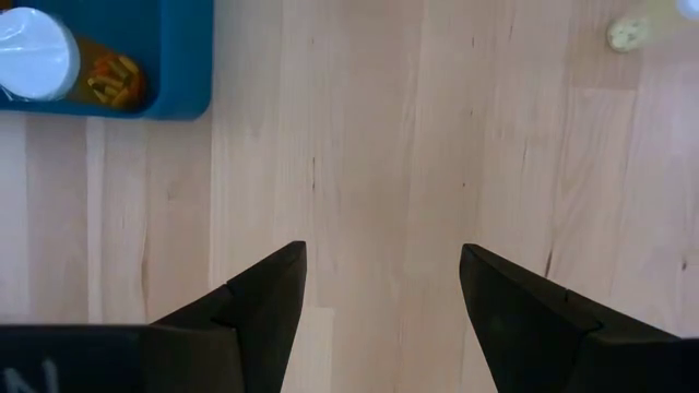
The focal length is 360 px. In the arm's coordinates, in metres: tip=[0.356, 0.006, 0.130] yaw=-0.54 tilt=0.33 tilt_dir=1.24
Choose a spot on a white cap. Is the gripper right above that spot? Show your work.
White cap: pixel (39, 54)
Spot straight below the gripper: (382, 223)
Offset right in the picture ≈ -0.176 m
Offset up in the picture ≈ 0.094 m
Picture right, in the arm's axes = (cos(yaw), sin(yaw)) = (cos(-0.54), sin(-0.54)) = (0.858, -0.514)
Picture up, in the arm's axes = (-sin(yaw), cos(yaw)) = (0.514, 0.858)
Move = offset right * picture right + offset up * picture up = -0.176 * (0.858, -0.514) + 0.094 * (0.514, 0.858) = (-0.103, 0.171) m
Target = tip + move = (0.356, 0.006) + (-0.103, 0.171) = (0.253, 0.177) m
Length of the move = sqrt((-0.103)^2 + 0.171^2) = 0.200 m
Lined up (within 0.02 m)? 0.200 >= 0.02, so no
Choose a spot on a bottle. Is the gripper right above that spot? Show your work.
Bottle: pixel (659, 18)
Spot straight below the gripper: (382, 223)
Offset right in the picture ≈ 0.148 m
Offset up in the picture ≈ 0.115 m
Picture right, in the arm's axes = (cos(yaw), sin(yaw)) = (cos(-0.54), sin(-0.54)) = (0.858, -0.514)
Picture up, in the arm's axes = (-sin(yaw), cos(yaw)) = (0.514, 0.858)
Move = offset right * picture right + offset up * picture up = 0.148 * (0.858, -0.514) + 0.115 * (0.514, 0.858) = (0.186, 0.023) m
Target = tip + move = (0.356, 0.006) + (0.186, 0.023) = (0.542, 0.029) m
Length of the move = sqrt(0.186^2 + 0.023^2) = 0.187 m
Lined up (within 0.02 m)? 0.187 >= 0.02, so no
